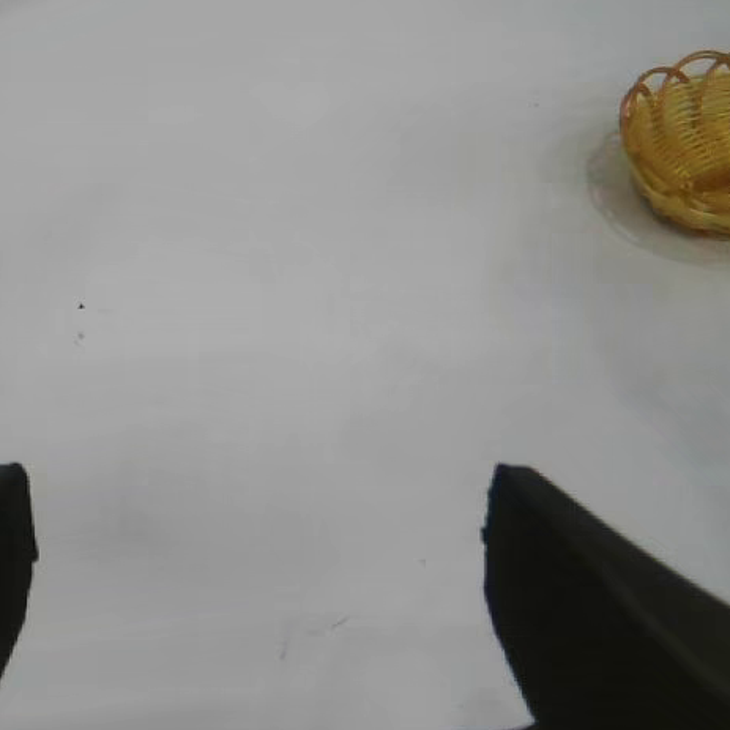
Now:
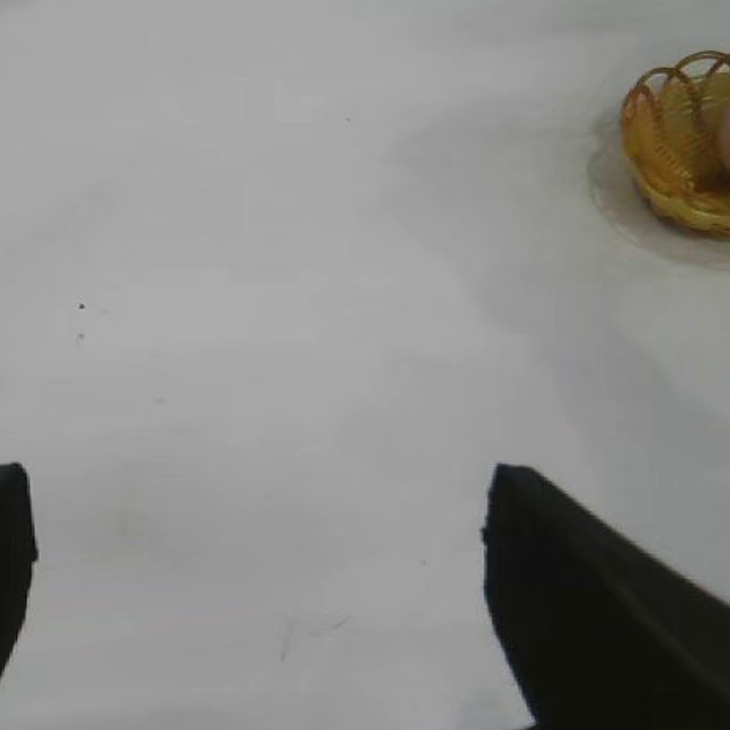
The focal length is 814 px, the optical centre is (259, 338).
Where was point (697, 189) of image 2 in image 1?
[696, 189]
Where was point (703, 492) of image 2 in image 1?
[703, 492]
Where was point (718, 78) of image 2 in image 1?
[717, 77]
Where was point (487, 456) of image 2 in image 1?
[489, 457]
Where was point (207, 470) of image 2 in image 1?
[206, 470]
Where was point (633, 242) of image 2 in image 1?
[632, 241]
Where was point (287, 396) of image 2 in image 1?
[286, 396]
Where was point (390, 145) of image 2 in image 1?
[389, 145]
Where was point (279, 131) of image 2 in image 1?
[279, 131]
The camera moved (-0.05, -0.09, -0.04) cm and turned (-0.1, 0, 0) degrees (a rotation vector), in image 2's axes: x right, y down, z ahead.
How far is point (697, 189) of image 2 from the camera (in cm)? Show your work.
Match in image 1: (696, 189)
Lens distortion: small
Without the rotation = (696, 189) rotated by (0.1, 0, 0) degrees = (696, 188)
Shift in x = 696 - 697 = -1 px, too small to triangulate
Estimated depth ≈ 42.2 cm
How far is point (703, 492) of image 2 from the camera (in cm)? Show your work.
Match in image 1: (703, 492)
Lens distortion: small
Without the rotation = (703, 492) rotated by (0.1, 0, 0) degrees = (703, 491)
Shift in y = 491 - 492 = -1 px, too small to triangulate
Estimated depth ≈ 35.3 cm
